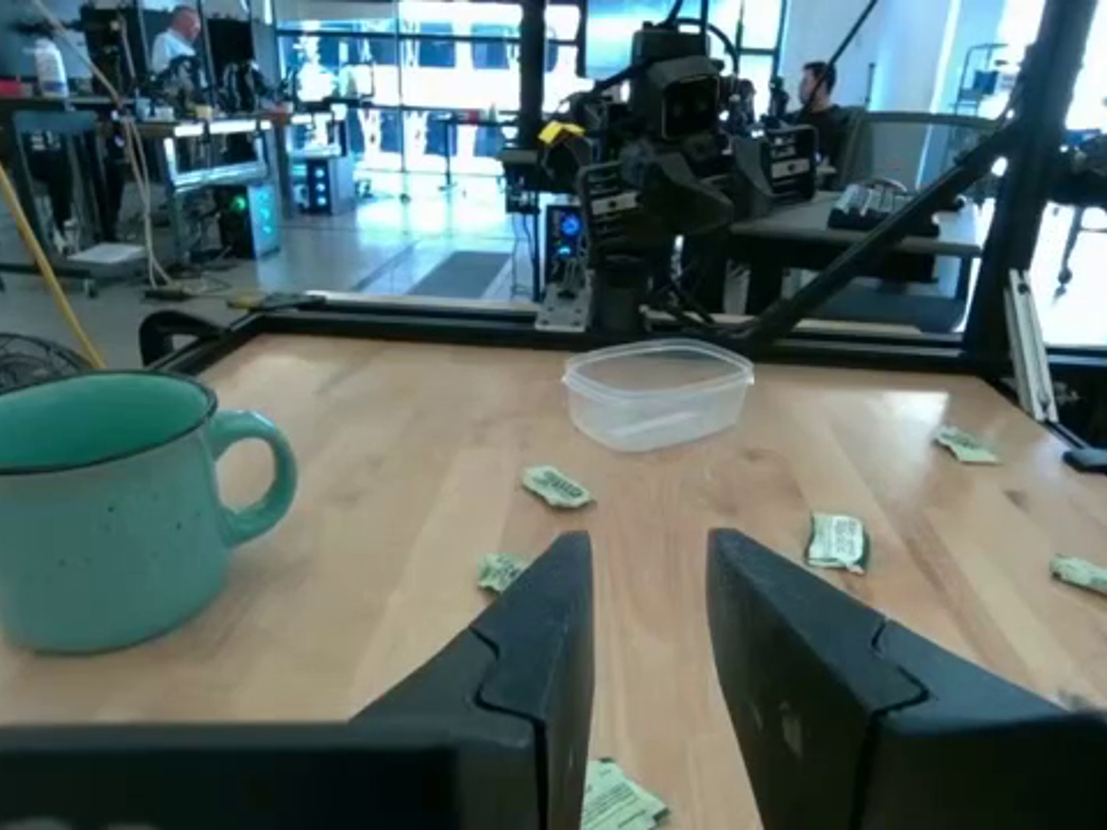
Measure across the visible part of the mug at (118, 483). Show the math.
True size ≈ 13.4 cm
Endpoints: (69, 377), (183, 622)
Size in the image = √((183 − 69)² + (622 − 377)²) = 270 px
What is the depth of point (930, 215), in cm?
70.9
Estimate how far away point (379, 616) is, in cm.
36.1
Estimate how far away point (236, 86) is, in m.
3.999
